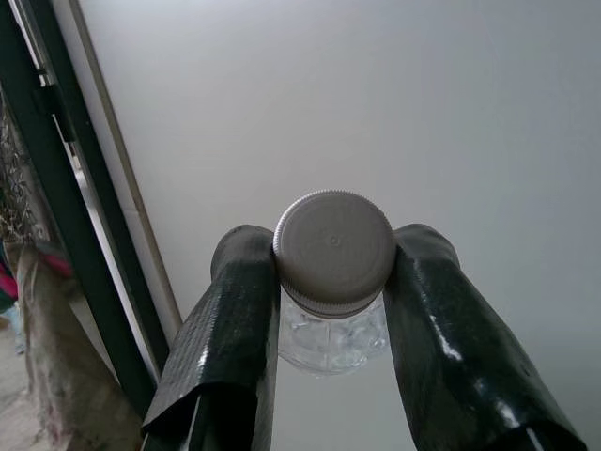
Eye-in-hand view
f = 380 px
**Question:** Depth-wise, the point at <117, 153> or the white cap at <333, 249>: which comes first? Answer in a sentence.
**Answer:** The white cap at <333, 249> is the nearer one.

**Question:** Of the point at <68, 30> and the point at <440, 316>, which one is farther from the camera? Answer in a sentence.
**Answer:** I think the point at <68, 30>.

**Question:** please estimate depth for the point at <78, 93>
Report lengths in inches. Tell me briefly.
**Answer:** Close to 23.7 inches.

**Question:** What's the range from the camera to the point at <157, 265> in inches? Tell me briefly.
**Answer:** Around 25.8 inches.

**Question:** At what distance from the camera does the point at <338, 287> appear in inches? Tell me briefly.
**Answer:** Looks like 3.3 inches.

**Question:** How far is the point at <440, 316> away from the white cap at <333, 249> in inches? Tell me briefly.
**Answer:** Best guess: 1.2 inches.

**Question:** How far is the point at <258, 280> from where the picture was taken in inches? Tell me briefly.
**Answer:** Somewhere near 2.9 inches.

